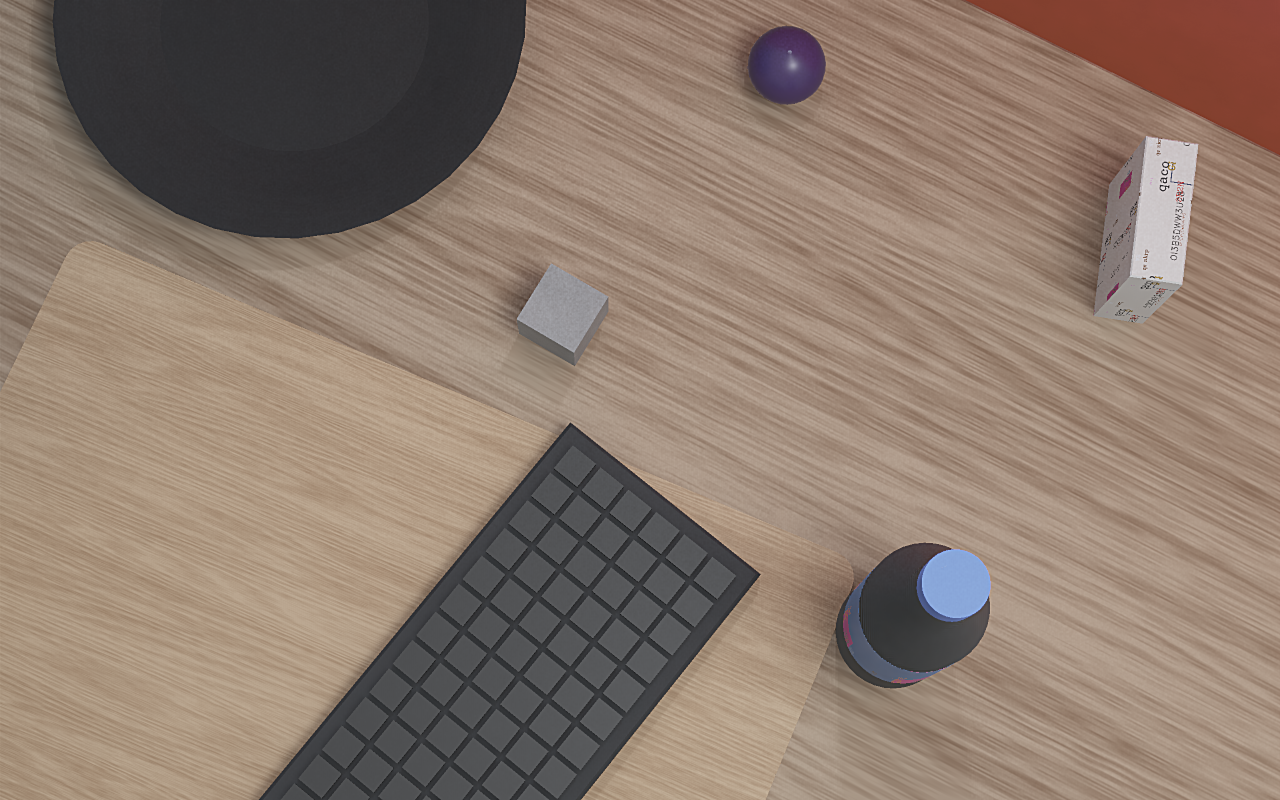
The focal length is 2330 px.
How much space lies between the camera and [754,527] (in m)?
1.249

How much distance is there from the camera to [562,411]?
4.134 feet

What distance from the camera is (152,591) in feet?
4.061

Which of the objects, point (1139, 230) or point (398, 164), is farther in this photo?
point (398, 164)

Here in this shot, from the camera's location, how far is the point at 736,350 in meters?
1.268

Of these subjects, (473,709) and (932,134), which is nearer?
(473,709)

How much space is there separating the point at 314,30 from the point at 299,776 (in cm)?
41.0

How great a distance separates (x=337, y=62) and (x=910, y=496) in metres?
0.396

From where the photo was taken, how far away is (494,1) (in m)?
1.285

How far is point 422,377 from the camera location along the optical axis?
1263mm

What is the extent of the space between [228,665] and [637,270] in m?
0.306

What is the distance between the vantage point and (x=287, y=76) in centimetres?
128.9

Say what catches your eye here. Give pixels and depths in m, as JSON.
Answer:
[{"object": "cube", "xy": [562, 314], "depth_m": 1.234}, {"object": "ball", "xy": [786, 65], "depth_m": 1.255}]

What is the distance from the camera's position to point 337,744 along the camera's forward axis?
47.53 inches

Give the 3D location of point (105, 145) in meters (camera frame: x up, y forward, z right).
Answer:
(0.138, 1.260, -0.289)

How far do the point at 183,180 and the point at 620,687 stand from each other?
362 mm

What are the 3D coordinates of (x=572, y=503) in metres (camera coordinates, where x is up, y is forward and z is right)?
(-0.055, 1.233, -0.036)
